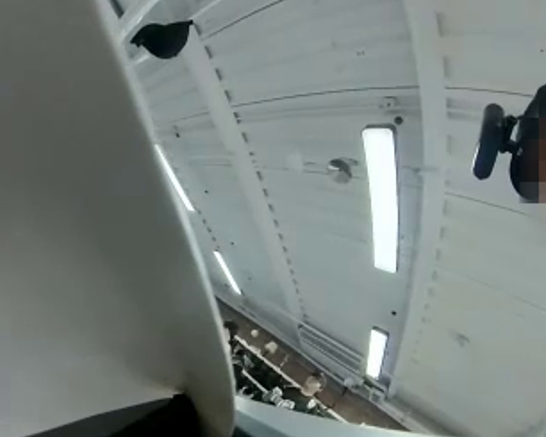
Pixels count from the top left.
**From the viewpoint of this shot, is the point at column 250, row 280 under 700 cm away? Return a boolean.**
True

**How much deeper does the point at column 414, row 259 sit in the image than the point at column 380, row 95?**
About 68 cm.

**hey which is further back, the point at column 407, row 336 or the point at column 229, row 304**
The point at column 229, row 304.

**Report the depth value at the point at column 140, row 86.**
About 253 cm.

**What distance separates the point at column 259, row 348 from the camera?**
About 436 cm.

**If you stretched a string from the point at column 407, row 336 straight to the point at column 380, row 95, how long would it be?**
About 256 cm.

